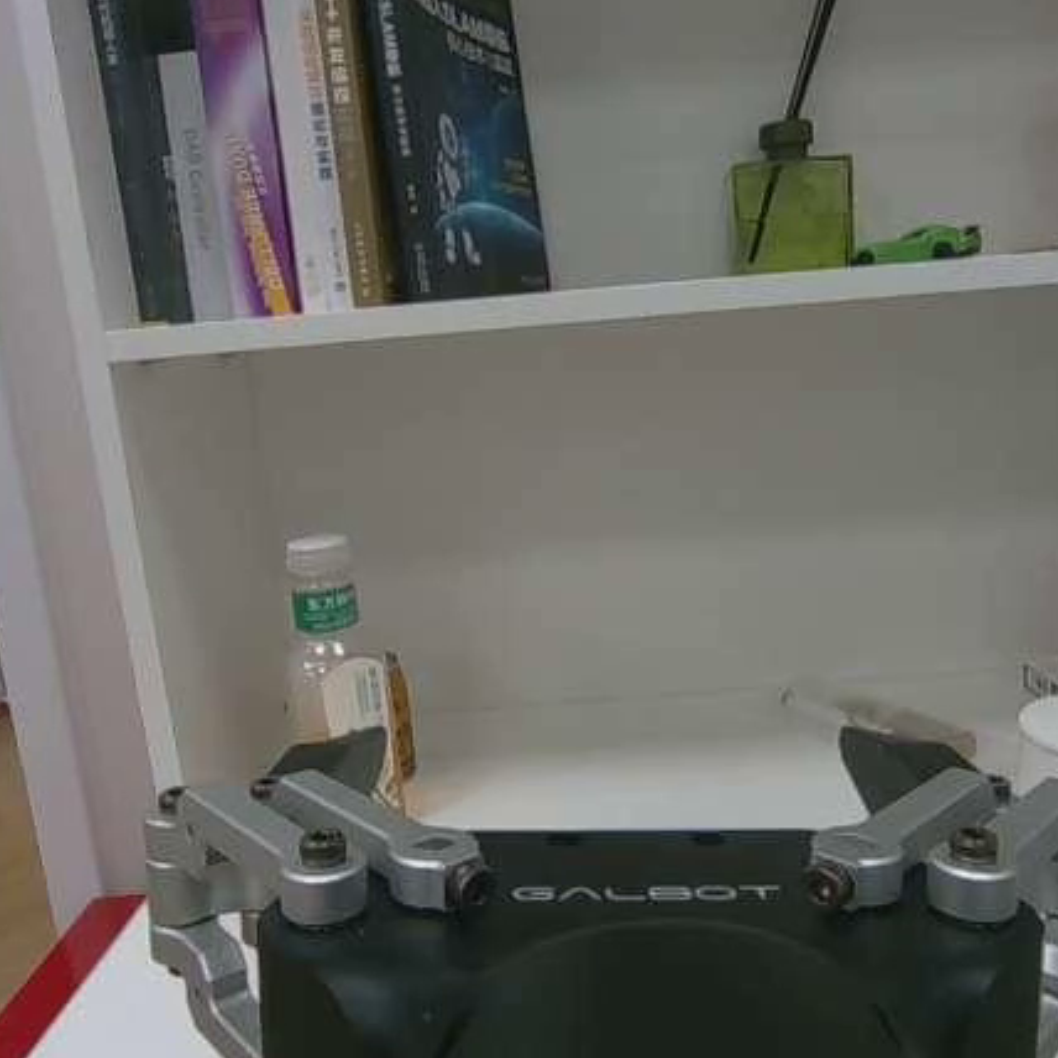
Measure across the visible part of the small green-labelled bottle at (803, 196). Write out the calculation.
Physical size: about 8.8 cm
Edges: (732, 196), (851, 196)
Apparent size = 851 - 732 = 119 px
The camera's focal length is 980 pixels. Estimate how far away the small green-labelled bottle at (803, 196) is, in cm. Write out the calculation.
Distance = focal length * physical size / apparent size = 980 * 8.8 / 119 = 72.5 cm
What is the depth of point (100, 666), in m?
0.87
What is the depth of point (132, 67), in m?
0.59
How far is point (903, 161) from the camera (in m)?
0.77
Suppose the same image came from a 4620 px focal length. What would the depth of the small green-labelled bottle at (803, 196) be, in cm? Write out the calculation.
Distance = focal length * physical size / apparent size = 4620 * 8.8 / 119 = 341.6 cm
